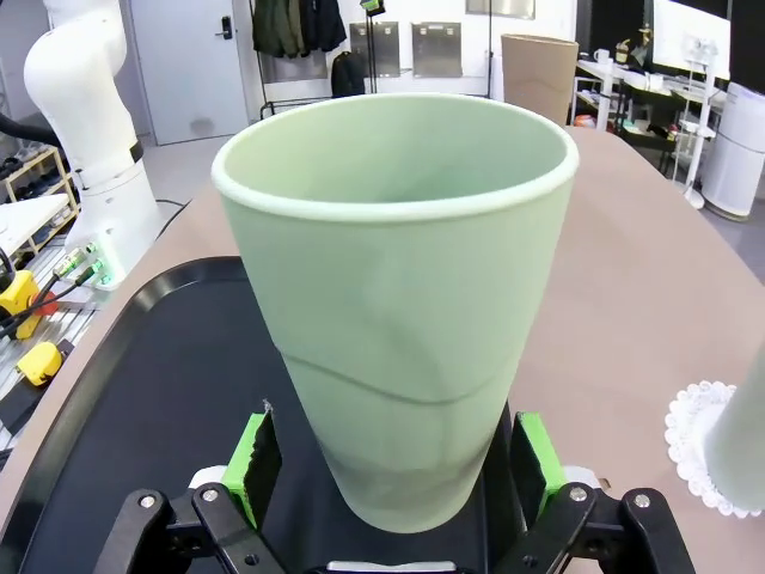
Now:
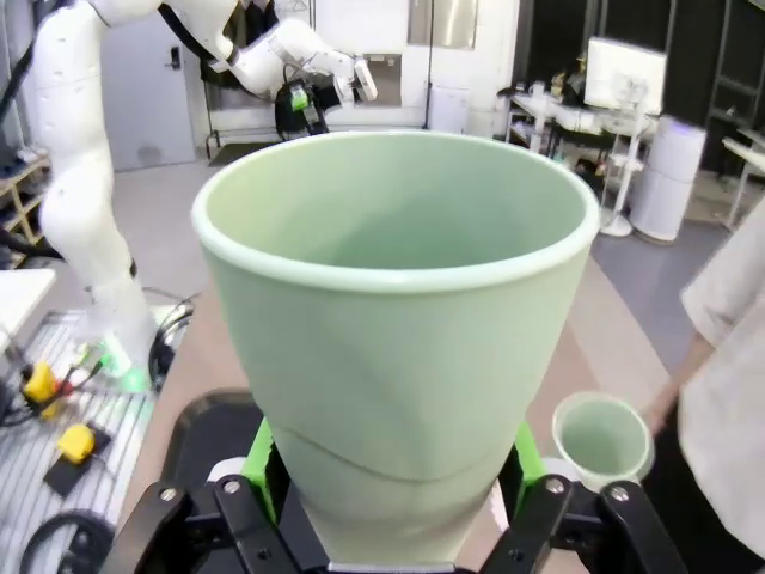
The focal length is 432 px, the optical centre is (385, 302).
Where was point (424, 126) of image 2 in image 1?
[487, 94]
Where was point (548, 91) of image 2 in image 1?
[613, 57]
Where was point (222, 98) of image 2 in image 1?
[277, 70]
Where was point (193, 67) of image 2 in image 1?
[245, 36]
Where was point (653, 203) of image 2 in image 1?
[727, 174]
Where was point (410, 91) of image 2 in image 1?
[471, 61]
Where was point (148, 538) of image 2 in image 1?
on the gripper
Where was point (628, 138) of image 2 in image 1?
[698, 104]
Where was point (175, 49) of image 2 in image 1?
[226, 18]
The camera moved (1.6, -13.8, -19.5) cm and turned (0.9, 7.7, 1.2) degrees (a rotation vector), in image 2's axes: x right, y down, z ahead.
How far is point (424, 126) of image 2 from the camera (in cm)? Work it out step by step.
Match in image 1: (487, 94)
Lens distortion: too large to triangulate
Depth: about 384.5 cm
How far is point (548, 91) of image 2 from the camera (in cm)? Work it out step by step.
Match in image 1: (613, 57)
Lens distortion: too large to triangulate
Depth: about 295.2 cm
